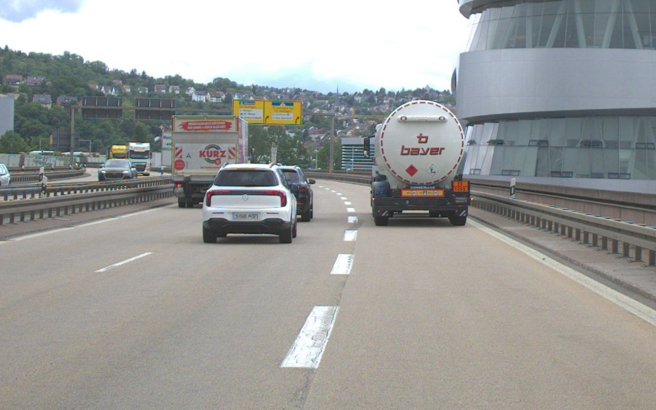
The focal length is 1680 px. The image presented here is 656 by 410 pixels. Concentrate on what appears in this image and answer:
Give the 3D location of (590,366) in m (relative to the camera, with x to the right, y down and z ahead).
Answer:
(2.08, 1.26, 13.27)

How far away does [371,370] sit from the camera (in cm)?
1296

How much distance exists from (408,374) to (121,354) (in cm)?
261

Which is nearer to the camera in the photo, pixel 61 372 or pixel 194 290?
pixel 61 372

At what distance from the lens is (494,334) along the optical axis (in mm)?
15715

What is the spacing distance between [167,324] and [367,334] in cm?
214

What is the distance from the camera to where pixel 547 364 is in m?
13.4

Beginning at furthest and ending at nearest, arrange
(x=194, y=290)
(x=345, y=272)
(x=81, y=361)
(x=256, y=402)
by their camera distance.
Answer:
1. (x=345, y=272)
2. (x=194, y=290)
3. (x=81, y=361)
4. (x=256, y=402)

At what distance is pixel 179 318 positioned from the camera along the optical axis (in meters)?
17.3

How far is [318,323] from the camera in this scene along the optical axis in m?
16.8

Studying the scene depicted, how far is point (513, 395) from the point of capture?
454 inches

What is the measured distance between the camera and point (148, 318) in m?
17.1

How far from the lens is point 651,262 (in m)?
26.3

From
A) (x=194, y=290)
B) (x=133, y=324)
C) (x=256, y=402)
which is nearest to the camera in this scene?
(x=256, y=402)

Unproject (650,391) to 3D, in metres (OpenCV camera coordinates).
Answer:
(2.27, 1.30, 11.83)

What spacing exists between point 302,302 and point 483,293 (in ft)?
8.42

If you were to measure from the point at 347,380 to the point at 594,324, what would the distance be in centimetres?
517

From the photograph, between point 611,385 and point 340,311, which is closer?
point 611,385

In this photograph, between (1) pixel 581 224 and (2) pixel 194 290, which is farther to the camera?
(1) pixel 581 224

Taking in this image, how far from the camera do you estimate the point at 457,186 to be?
43967 mm

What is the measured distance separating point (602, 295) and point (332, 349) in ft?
22.8

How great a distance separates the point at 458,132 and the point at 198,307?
26.1 m

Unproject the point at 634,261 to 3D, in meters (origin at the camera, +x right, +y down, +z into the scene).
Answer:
(4.80, 0.89, 26.30)
